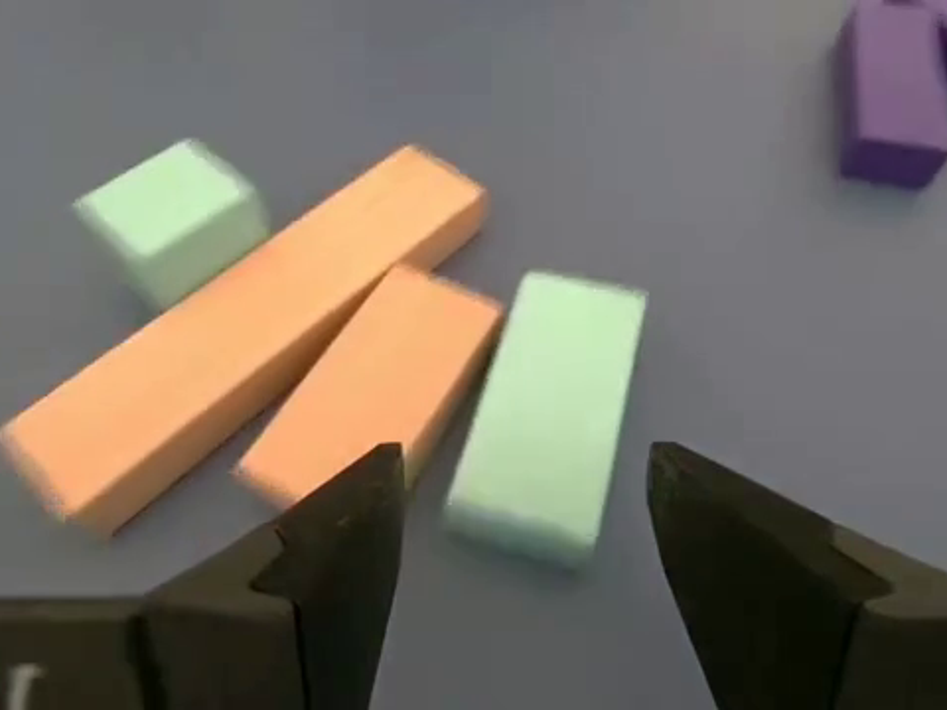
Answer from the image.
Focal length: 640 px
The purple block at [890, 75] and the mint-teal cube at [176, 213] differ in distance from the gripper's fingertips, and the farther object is the purple block.
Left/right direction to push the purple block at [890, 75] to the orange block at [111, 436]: left.
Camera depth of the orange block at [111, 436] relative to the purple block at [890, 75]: closer.
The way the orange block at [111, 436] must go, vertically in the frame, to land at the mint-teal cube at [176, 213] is up.
